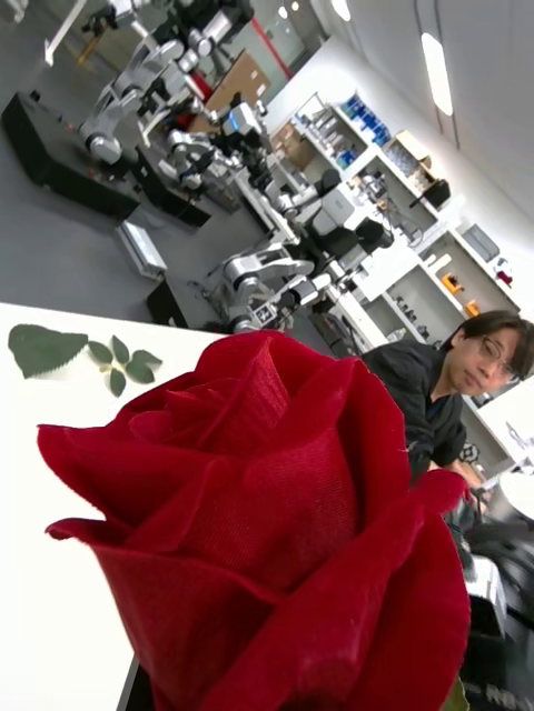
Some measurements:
the surface at (486, 224) range from camera	487 centimetres
estimated depth of the surface at (507, 111)	386 centimetres
the surface at (336, 350) depth value	479 centimetres
the surface at (305, 291) camera distance	217 centimetres
distance between the surface at (86, 139) and the surface at (336, 350)	314 centimetres
the surface at (371, 274) distance from viewpoint	319 centimetres
the surface at (305, 291) → the surface at (507, 111) length	321 centimetres
